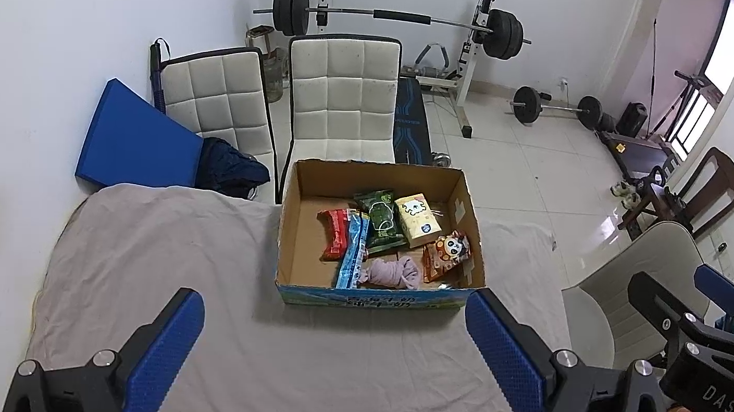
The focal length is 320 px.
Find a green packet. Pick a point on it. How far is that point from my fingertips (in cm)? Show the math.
Where the fingertips would meet: at (333, 275), depth: about 13.1 cm
Green packet: at (381, 220), depth: about 59.3 cm
Forward = object depth - fingertip depth = 59.3 - 13.1 = 46.2 cm
Right of the fingertips: about 8.8 cm
Down from the fingertips: about 1.9 cm
Straight-line distance = sqrt(forward^2 + right^2 + down^2) = sqrt(46.2^2 + 8.8^2 + 1.9^2) = 47.1 cm
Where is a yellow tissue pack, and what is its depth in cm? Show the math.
Pixel: (418, 220)
Edge pixels: (406, 196), (428, 243)
Size in pixels = sqrt((428 - 406)^2 + (243 - 196)^2) = 52 px
Physical size: about 9.9 cm
Depth = focal length * physical size / size in pixels = 320 * 9.9 / 52 = 60.9 cm
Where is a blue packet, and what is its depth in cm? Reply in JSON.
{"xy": [353, 254], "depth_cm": 54.9}
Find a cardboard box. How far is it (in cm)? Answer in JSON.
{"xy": [383, 301], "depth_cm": 47.9}
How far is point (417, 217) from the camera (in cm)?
58.4
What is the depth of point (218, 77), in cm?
96.6
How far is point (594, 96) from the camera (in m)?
1.988
